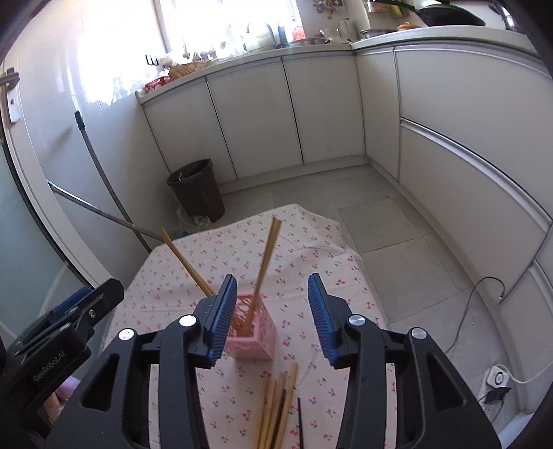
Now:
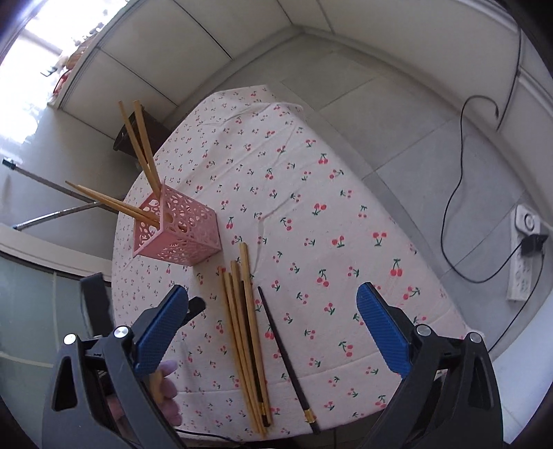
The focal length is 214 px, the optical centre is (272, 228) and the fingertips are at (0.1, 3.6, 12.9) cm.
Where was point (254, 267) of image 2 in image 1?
[298, 383]
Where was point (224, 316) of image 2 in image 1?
[256, 408]
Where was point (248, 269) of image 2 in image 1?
[293, 382]
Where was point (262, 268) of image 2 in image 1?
[306, 385]
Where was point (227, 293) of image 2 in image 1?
[267, 393]
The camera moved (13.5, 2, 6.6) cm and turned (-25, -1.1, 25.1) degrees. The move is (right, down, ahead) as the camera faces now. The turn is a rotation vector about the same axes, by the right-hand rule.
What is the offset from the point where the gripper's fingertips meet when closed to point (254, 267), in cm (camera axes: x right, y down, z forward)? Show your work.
Same point in image 1: (298, 383)
Lens distortion: too large to triangulate
Estimated depth: about 25.5 cm
Right of the camera: about -2.3 cm
Down from the camera: about 4.8 cm
From the fingertips = (right, down, depth) - fingertips = (-2.3, 4.8, 25.5) - (0.1, 3.6, 12.9) = (-2.4, 1.2, 12.6) cm
Is that point where the fingertips would close? no
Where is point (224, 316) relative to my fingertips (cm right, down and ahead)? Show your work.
Same point in image 1: (256, 408)
Lens distortion: too large to triangulate
Estimated depth: about 25.8 cm
Right of the camera: about -6.4 cm
Down from the camera: about 11.5 cm
From the fingertips = (right, down, depth) - fingertips = (-6.4, 11.5, 25.8) - (0.1, 3.6, 12.9) = (-6.5, 7.9, 12.9) cm
Is that point where the fingertips would close? no
